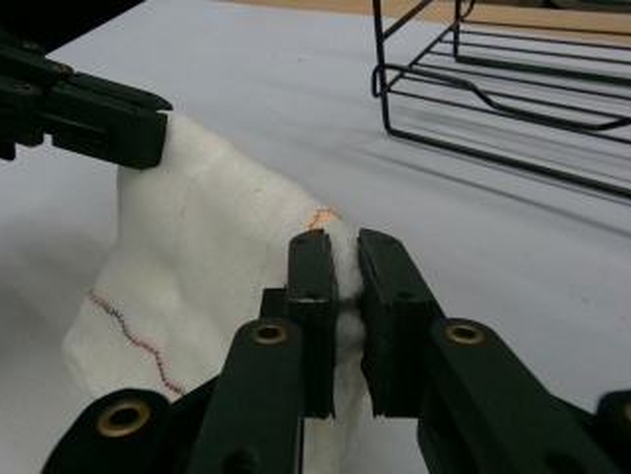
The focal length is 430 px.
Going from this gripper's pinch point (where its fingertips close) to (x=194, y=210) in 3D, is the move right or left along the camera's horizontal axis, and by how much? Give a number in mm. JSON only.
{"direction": "left", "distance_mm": 52}

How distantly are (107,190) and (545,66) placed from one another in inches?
13.16

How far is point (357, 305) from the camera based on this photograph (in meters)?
0.095

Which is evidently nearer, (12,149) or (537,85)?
(12,149)

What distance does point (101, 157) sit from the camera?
0.536 feet

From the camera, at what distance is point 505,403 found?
5.3cm

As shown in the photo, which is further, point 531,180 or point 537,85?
point 537,85

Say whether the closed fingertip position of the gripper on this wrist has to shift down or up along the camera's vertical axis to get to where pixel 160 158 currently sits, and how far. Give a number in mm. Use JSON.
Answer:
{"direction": "up", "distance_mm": 38}

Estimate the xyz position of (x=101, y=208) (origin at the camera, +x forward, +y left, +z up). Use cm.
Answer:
(29.4, 14.9, 2.0)

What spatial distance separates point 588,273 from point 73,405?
24.6 centimetres

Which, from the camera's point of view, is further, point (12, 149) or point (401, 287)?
point (12, 149)

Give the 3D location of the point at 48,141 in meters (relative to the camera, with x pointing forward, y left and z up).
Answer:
(0.376, 0.240, 0.086)

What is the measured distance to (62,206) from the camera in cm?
30.5

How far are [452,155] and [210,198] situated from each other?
0.173 metres

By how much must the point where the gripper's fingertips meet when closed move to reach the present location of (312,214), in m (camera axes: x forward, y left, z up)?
(0.001, 0.007, 0.012)

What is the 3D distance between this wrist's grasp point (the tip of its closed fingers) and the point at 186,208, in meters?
0.077

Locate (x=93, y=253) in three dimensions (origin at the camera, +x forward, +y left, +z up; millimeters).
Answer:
(265, 139, -11)

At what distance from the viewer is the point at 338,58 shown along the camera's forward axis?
0.383 metres

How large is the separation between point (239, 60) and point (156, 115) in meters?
0.286

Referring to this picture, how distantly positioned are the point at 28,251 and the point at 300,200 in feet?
0.802

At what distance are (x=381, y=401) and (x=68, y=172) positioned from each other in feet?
1.114

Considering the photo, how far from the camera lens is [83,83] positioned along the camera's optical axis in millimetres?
162

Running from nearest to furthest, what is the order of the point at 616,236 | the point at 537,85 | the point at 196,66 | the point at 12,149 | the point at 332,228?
the point at 332,228 → the point at 12,149 → the point at 616,236 → the point at 537,85 → the point at 196,66

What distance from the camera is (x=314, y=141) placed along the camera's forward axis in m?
0.305

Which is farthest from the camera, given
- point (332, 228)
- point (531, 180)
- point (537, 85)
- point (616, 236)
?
point (537, 85)

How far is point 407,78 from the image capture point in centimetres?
32.8

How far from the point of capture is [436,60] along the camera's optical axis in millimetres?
350
